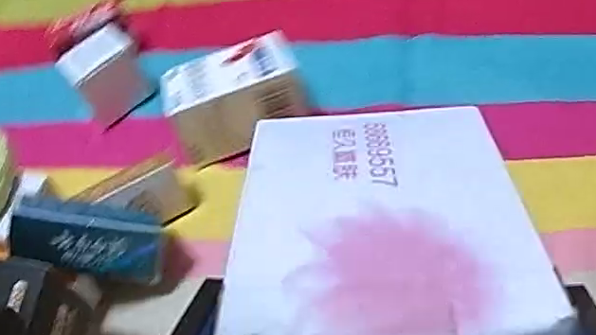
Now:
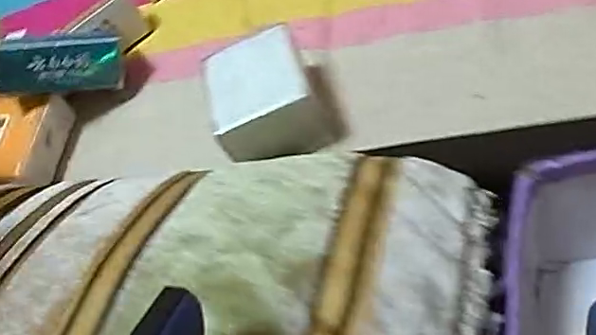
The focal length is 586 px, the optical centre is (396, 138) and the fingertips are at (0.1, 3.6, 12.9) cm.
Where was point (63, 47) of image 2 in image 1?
[97, 228]
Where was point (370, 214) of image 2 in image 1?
out of view
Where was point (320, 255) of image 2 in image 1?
out of view
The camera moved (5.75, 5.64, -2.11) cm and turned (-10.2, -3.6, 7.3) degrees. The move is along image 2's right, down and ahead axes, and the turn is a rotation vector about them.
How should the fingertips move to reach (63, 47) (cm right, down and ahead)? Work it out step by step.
Match in image 1: (97, 228)
Lens distortion: too large to triangulate
Estimated depth: about 25.0 cm
Right of the camera: about -16.2 cm
Down from the camera: about -4.4 cm
From the fingertips = (right, down, depth) - fingertips = (-16.2, -4.4, 25.0) - (0.1, 3.6, 12.9) = (-16.3, -8.0, 12.1) cm
Between the fingers? no
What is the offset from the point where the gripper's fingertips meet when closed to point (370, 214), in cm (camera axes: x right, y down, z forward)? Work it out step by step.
Match in image 1: out of view, so can't triangulate
Estimated depth: about 17.8 cm
Right of the camera = (x - centre x) * depth / focal length = (370 - 396) * 17.8 / 586 = -0.8 cm
Down from the camera = (y - centre y) * depth / focal length = (214 - 138) * 17.8 / 586 = 2.3 cm
From the fingertips = (right, down, depth) - fingertips = (-0.8, 2.3, 17.8) - (0.1, 3.6, 12.9) = (-0.9, -1.3, 4.9) cm
Between the fingers? no
